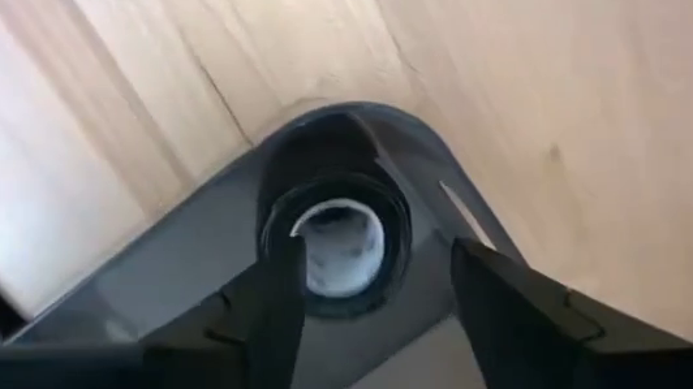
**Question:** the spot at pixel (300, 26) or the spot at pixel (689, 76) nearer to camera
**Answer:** the spot at pixel (300, 26)

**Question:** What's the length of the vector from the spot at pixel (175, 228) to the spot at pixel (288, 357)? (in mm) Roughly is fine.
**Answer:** about 98 mm

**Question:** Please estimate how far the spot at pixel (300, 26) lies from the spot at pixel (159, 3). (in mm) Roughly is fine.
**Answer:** about 47 mm

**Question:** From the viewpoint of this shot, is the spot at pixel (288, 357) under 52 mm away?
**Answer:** no

